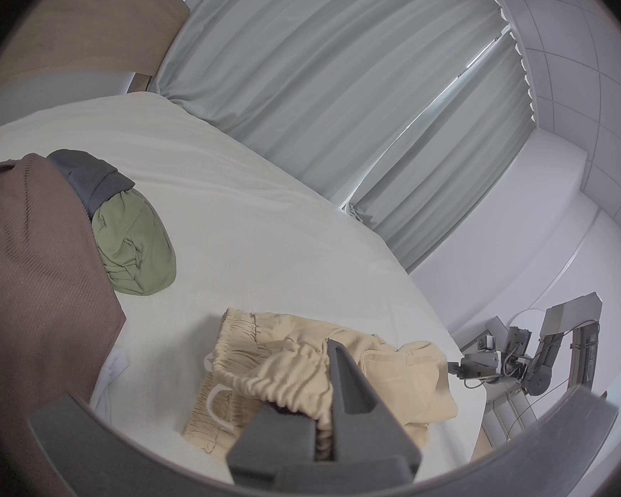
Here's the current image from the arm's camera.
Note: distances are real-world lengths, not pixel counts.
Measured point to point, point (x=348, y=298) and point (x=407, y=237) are 154.1 cm apart.
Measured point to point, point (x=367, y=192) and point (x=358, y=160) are 27.0 cm apart.
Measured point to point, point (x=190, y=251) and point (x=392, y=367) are 28.0 cm apart.
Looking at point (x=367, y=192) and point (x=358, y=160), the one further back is point (x=367, y=192).
